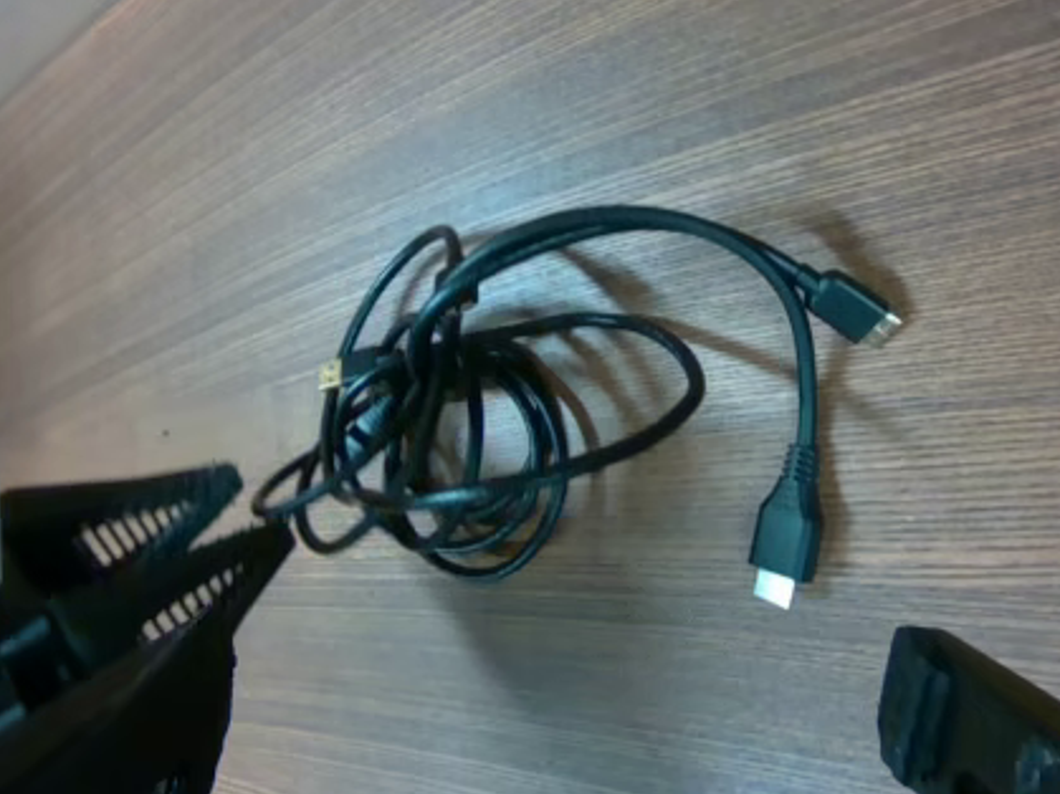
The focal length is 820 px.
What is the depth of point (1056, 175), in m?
0.23
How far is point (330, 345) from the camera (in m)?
0.41
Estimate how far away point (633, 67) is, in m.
0.31
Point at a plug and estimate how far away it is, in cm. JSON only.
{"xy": [788, 534], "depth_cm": 25.8}
